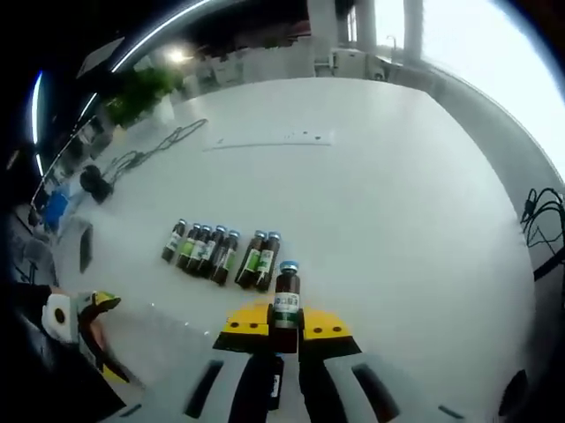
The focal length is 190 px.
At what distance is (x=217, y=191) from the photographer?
0.961 feet

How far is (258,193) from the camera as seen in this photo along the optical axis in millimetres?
277

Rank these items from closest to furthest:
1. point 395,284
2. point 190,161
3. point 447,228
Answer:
point 395,284, point 447,228, point 190,161

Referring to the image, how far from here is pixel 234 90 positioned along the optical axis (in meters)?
0.722

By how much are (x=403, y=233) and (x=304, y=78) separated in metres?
0.816

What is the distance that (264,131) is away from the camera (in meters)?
0.390

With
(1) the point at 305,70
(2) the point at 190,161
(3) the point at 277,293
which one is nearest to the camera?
(3) the point at 277,293

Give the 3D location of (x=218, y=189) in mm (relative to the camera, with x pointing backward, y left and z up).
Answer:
(-297, 126, 47)

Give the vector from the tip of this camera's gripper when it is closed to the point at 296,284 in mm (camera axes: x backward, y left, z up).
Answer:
(12, 9, 12)

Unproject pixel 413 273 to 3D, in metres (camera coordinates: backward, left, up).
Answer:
(-0.175, -0.138, -0.065)

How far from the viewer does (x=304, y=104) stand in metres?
0.468

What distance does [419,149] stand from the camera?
301mm

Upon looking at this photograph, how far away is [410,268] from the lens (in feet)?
0.590

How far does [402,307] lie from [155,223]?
394 millimetres

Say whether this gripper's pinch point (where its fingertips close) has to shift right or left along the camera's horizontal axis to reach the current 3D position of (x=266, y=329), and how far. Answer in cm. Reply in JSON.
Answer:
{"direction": "left", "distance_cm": 2.4}

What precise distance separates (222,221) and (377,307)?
0.226 m

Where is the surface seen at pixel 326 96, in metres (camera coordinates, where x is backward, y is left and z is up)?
(-0.496, -0.105, 0.382)

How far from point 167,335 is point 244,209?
211mm

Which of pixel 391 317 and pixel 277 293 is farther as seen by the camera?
pixel 391 317

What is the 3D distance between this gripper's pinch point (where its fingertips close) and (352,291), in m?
0.075

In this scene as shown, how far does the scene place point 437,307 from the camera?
144 millimetres

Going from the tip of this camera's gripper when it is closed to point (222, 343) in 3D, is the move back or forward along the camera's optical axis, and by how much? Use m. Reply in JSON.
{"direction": "back", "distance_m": 0.063}

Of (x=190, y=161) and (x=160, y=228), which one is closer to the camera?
(x=160, y=228)

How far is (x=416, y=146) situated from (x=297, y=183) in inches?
10.55

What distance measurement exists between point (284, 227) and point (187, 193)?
206mm

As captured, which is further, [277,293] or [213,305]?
[213,305]

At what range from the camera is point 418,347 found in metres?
0.124
